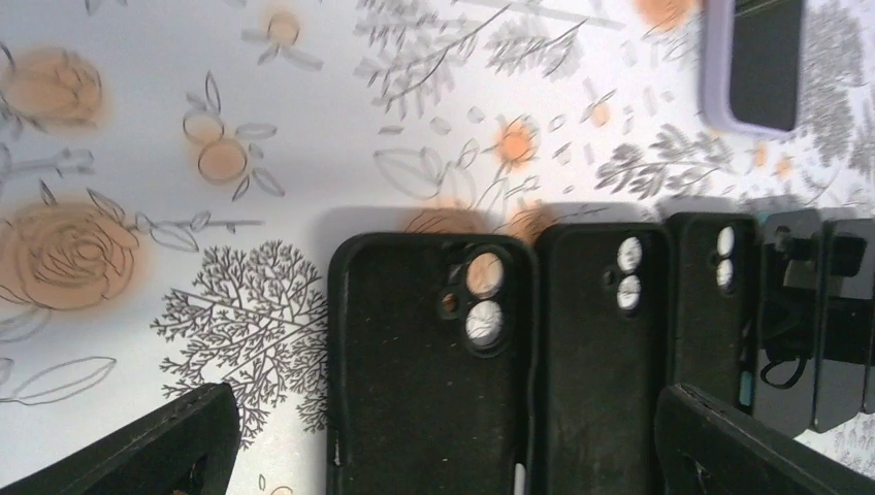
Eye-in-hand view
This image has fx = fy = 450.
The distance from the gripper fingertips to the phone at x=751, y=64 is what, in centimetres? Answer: Something like 24.0 centimetres.
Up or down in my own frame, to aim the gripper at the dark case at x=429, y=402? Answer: Move down.
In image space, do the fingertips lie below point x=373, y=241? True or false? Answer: True.
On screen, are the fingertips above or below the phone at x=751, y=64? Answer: In the frame, the fingertips are below the phone at x=751, y=64.
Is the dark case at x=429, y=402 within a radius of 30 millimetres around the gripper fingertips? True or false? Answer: false
